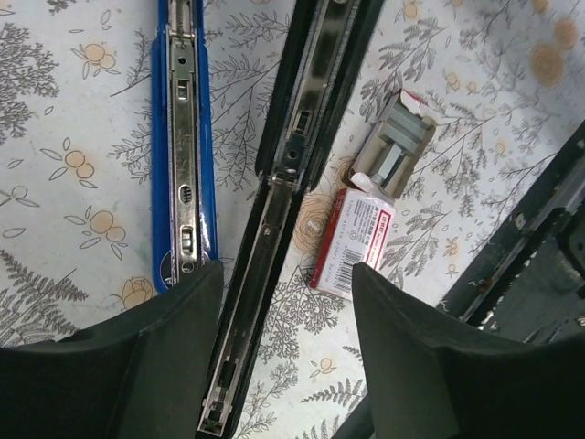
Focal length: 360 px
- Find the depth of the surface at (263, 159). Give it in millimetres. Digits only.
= 168
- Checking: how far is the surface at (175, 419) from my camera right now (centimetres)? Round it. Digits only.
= 9
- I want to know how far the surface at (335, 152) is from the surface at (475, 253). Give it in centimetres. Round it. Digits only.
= 14
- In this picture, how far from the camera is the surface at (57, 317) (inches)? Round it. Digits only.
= 7
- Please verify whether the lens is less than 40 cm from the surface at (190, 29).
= Yep
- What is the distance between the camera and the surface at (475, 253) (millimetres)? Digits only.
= 276
